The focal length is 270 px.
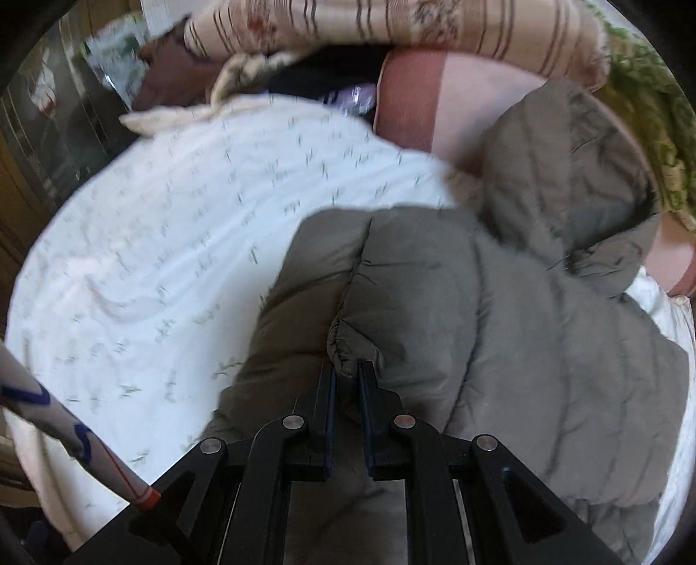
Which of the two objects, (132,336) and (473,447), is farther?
(132,336)

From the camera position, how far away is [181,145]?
36.2cm

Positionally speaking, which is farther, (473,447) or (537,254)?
(537,254)

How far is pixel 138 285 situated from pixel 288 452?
0.891 ft

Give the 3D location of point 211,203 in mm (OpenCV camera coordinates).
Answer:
(-163, -120, 287)

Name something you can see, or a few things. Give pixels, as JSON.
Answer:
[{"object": "hood", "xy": [566, 174]}]

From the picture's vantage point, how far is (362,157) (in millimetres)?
322

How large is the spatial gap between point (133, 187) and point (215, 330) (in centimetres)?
36.4

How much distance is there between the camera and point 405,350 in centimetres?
11.6

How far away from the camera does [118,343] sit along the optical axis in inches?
7.65

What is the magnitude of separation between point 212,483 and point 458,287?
0.14m

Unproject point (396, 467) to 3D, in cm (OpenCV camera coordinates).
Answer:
(1.4, 4.6, 6.2)

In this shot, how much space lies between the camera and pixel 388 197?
0.937ft

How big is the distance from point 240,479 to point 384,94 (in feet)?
1.67

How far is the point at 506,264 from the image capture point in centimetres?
15.4

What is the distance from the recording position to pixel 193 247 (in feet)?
0.83

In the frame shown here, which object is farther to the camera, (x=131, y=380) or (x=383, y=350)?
(x=131, y=380)

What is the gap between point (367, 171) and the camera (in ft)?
1.01
